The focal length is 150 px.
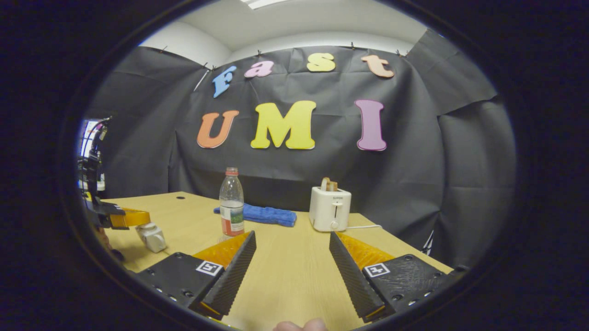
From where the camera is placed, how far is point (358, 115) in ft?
2.220

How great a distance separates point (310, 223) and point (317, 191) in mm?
167

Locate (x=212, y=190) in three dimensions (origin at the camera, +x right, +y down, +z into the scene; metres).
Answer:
(-0.535, 0.153, 0.832)

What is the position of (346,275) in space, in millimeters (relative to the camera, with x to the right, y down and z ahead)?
(39, 91, 79)

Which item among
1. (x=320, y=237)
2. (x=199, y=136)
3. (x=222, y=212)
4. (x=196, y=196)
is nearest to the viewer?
(x=222, y=212)

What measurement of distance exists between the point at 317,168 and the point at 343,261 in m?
0.625

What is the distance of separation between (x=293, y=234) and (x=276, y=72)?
3.788 feet

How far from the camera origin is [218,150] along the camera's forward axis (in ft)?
2.785

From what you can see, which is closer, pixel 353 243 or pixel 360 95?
pixel 353 243

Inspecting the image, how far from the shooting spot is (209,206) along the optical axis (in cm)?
65.2

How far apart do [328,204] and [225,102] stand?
1.060 meters

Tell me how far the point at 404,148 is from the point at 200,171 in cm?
123.7

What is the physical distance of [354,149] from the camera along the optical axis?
668 mm

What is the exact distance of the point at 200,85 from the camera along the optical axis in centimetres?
110.3

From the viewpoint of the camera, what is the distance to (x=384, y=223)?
0.599 m

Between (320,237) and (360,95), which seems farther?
(360,95)

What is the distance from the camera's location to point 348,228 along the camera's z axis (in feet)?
1.656

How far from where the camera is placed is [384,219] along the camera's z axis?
604 mm

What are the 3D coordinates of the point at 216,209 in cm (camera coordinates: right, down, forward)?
(-35.1, 20.4, 56.1)

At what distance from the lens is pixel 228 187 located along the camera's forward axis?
0.322 m

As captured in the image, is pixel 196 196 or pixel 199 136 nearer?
pixel 196 196

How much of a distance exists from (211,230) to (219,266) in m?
0.425

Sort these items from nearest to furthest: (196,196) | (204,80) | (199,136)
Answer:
(196,196) → (199,136) → (204,80)
